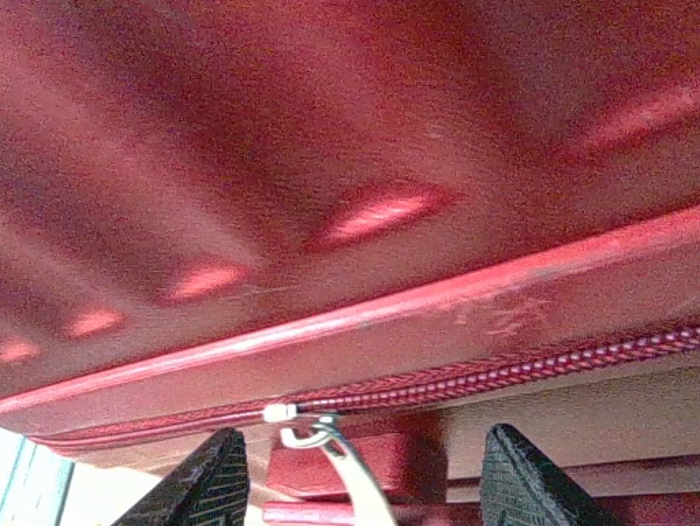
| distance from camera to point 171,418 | 120mm. |
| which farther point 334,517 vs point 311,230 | Point 334,517. |
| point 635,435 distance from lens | 106mm. |
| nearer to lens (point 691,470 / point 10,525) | Point 691,470. |
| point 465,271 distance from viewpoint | 70mm. |
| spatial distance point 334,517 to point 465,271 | 84mm. |
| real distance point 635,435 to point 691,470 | 21mm. |
